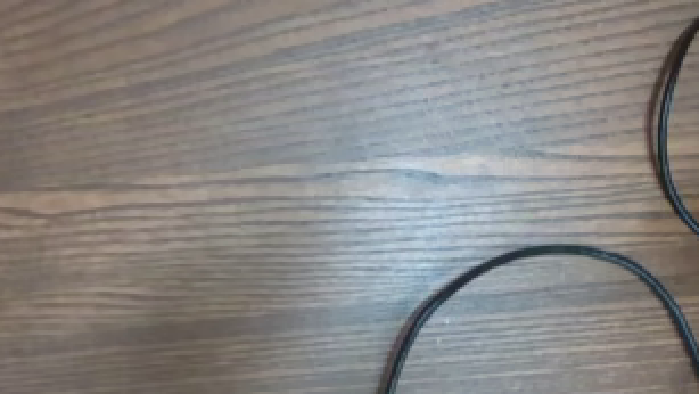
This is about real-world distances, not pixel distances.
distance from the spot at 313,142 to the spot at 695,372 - 23.2 cm
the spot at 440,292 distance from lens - 37.3 cm
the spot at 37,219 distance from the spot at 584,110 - 28.4 cm
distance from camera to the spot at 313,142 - 38.0 cm
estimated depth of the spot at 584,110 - 38.9 cm
